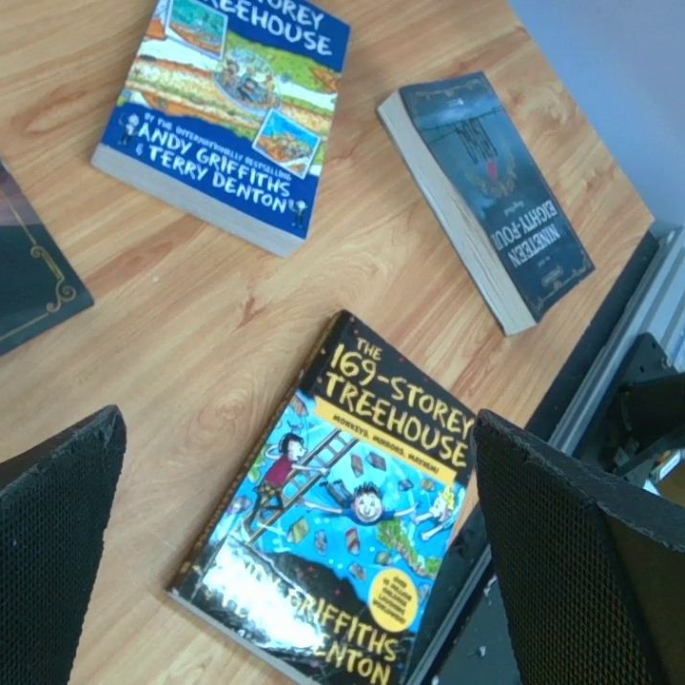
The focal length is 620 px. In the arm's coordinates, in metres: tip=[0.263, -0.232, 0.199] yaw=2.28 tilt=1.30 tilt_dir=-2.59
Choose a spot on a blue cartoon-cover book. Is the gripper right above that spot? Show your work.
Blue cartoon-cover book: pixel (310, 569)
Spot straight below the gripper: (110, 509)
Error right in the picture ≈ 0.103 m
Error up in the picture ≈ -0.025 m
Picture right, in the arm's axes = (cos(yaw), sin(yaw)) = (cos(2.28), sin(2.28)) = (-0.651, 0.759)
Picture up, in the arm's axes = (-sin(yaw), cos(yaw)) = (-0.759, -0.651)
Move = error right · picture right + error up · picture up = 0.103 · (-0.651, 0.759) + (-0.025) · (-0.759, -0.651) = (-0.048, 0.094) m
New position = tip + move = (0.263, -0.232) + (-0.048, 0.094) = (0.215, -0.138) m
Length of the move = √((-0.048)² + 0.094²) = 0.106 m
Lined up (within 0.02 m)? 0.106 ≥ 0.02, so no
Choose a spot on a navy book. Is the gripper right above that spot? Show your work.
Navy book: pixel (445, 112)
Spot straight below the gripper: (110, 509)
Error right in the picture ≈ 0.223 m
Error up in the picture ≈ 0.329 m
Picture right, in the arm's axes = (cos(yaw), sin(yaw)) = (cos(2.28), sin(2.28)) = (-0.651, 0.759)
Picture up, in the arm's axes = (-sin(yaw), cos(yaw)) = (-0.759, -0.651)
Move = error right · picture right + error up · picture up = 0.223 · (-0.651, 0.759) + 0.329 · (-0.759, -0.651) = (-0.395, -0.045) m
New position = tip + move = (0.263, -0.232) + (-0.395, -0.045) = (-0.132, -0.277) m
Length of the move = √((-0.395)² + (-0.045)²) = 0.398 m
Lined up (within 0.02 m)? 0.398 ≥ 0.02, so no
